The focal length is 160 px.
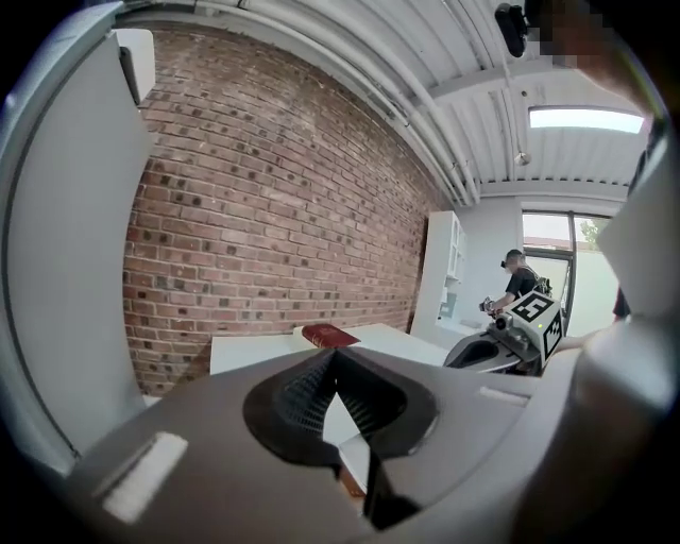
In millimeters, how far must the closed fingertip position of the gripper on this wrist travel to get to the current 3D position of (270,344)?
735

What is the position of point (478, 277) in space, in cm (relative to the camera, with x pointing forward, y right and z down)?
(214.1, 236.9, 14.2)

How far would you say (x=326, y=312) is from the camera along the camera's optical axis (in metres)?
0.987

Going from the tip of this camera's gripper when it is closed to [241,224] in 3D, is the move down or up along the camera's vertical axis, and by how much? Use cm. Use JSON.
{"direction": "up", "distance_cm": 25.4}

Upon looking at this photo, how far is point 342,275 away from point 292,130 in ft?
3.020

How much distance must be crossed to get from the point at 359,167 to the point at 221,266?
41.70 inches

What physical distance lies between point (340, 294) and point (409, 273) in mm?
930

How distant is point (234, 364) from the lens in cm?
48.1

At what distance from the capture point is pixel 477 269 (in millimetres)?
2168

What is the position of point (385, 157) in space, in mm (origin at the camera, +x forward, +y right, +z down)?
(1184, 423, -964)

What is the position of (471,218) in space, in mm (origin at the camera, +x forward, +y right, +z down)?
(2324, 2452, -928)

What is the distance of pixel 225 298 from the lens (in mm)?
634

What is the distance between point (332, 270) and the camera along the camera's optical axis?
0.977 metres

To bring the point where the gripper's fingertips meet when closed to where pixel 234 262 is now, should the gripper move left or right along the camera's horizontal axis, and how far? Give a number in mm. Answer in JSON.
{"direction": "left", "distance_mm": 462}

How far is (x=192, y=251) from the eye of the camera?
1.746 ft

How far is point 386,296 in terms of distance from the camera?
4.489 feet

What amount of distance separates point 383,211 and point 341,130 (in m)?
0.681

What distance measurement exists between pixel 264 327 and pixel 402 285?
1283 millimetres

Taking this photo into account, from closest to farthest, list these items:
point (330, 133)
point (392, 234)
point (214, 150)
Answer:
point (214, 150) → point (330, 133) → point (392, 234)

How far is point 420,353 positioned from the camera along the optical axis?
2.791ft

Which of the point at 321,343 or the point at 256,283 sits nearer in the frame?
the point at 321,343

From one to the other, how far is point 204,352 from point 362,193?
132.4 cm

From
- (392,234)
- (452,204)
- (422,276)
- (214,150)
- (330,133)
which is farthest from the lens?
(452,204)

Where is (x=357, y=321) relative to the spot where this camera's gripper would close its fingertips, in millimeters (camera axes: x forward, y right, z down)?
(1065, 155, 343)

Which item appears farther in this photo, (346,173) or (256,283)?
(346,173)

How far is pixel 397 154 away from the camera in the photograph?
4.283 feet

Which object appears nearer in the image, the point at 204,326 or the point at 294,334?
the point at 204,326
